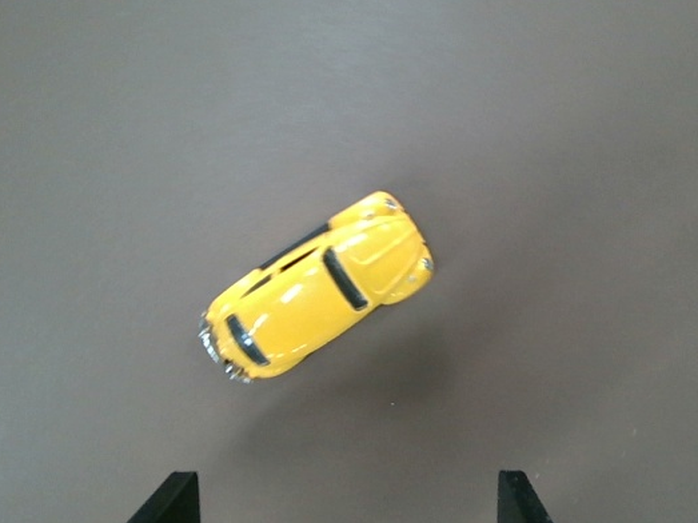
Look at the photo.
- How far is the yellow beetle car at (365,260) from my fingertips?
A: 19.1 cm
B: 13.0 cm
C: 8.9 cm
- C
